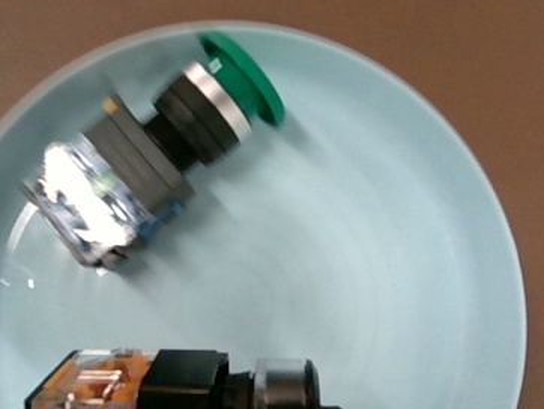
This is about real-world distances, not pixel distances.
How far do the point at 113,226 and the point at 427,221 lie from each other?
0.105 meters

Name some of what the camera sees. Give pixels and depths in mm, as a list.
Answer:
- light blue plate (397, 280): 201 mm
- black knob (149, 160): 173 mm

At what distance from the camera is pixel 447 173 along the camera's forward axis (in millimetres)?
198

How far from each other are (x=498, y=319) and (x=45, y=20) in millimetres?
188

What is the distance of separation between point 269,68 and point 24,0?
9.6 cm

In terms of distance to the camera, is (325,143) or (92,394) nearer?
(92,394)

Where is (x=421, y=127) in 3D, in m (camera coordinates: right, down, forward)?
(0.049, -0.025, 0.196)

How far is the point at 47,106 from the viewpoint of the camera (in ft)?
0.610

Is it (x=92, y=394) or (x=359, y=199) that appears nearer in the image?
(x=92, y=394)

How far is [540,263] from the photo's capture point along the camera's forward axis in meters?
0.207

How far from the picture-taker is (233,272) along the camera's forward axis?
197mm

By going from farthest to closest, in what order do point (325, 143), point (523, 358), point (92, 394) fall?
point (325, 143) → point (523, 358) → point (92, 394)

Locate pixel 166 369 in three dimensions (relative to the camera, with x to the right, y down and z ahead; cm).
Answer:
(-2.6, 4.1, 14.2)

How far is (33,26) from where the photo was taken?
208 millimetres

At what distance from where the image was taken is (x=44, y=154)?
19.2cm

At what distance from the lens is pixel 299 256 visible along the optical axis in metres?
0.200

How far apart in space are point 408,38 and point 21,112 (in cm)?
13.8

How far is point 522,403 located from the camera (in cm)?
19.9
